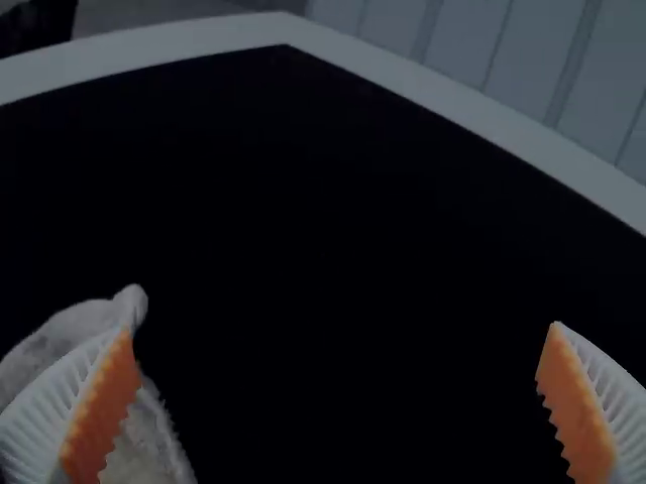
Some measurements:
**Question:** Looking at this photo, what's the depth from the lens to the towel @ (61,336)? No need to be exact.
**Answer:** 17cm

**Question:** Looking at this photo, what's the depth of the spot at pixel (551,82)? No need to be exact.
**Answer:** 310cm

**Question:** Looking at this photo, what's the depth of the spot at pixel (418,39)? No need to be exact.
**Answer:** 355cm

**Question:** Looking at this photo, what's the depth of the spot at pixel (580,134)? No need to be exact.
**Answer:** 312cm

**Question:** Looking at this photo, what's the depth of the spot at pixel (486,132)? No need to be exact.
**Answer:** 74cm

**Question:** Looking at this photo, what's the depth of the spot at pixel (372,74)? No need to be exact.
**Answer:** 82cm

